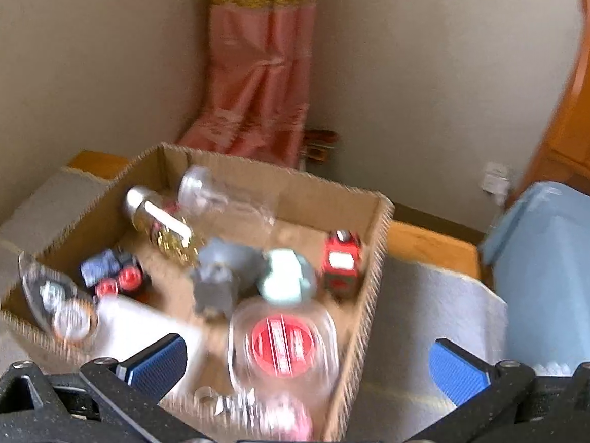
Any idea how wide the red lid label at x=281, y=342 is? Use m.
~0.045 m
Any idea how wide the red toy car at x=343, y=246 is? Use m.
~0.030 m
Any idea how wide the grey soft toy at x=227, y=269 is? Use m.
~0.047 m
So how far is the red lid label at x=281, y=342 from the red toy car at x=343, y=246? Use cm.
~9.8 cm
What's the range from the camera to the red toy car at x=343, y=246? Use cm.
~30.4 cm
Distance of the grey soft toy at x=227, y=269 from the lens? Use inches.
~10.8 in
